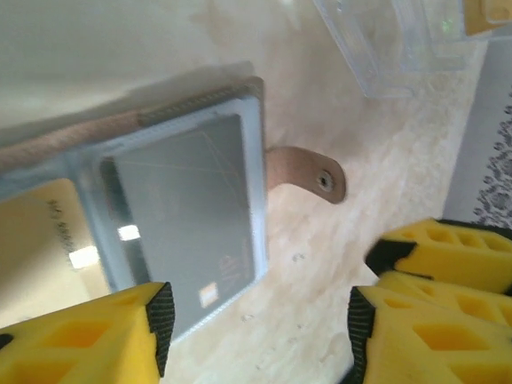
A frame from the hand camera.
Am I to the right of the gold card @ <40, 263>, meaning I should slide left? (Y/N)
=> Y
